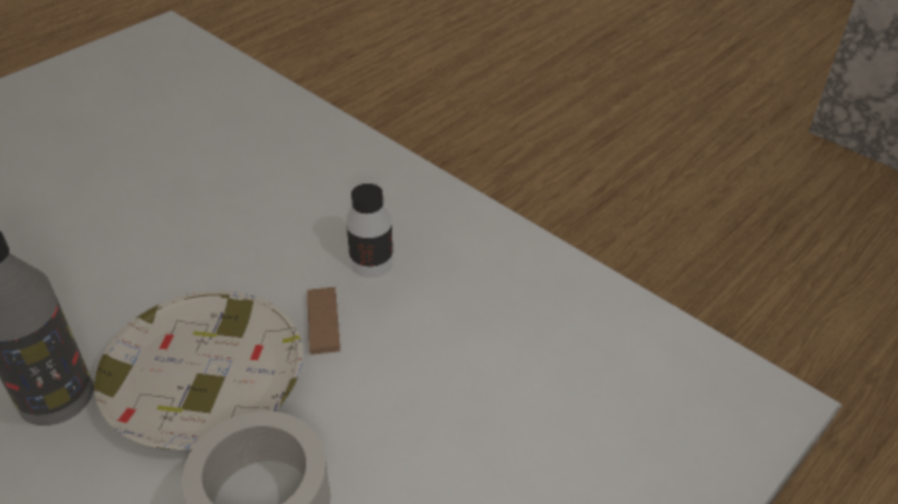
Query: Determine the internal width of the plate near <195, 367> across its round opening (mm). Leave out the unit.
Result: 168
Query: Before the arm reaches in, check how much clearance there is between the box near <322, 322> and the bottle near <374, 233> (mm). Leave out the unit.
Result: 32
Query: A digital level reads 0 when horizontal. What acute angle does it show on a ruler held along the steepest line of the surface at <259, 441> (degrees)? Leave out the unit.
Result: 90
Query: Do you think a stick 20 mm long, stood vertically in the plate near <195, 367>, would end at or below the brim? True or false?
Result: false
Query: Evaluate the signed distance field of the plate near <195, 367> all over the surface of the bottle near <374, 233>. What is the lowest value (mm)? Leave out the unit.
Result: 89
